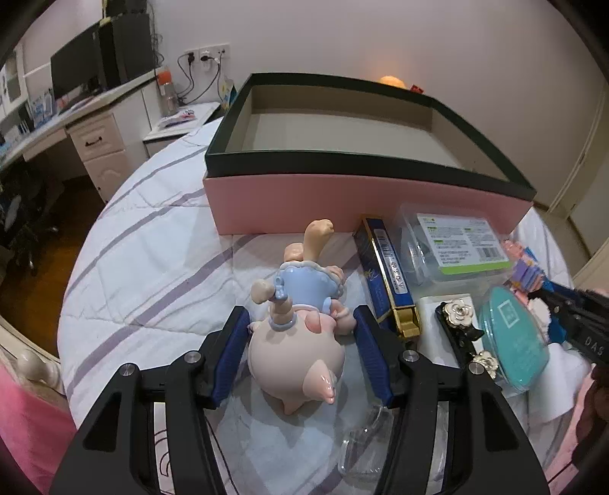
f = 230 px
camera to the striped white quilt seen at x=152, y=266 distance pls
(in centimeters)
12.7 cm
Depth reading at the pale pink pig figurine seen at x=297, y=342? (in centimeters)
7.8 cm
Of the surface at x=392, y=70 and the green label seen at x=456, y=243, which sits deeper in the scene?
the surface at x=392, y=70
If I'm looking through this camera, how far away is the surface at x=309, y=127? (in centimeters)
24.7 cm
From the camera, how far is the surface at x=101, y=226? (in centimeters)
14.6 cm
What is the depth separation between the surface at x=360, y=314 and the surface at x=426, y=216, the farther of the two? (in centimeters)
2.8 cm
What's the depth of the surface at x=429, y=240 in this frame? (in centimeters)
11.8 cm
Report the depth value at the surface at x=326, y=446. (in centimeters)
7.7 cm
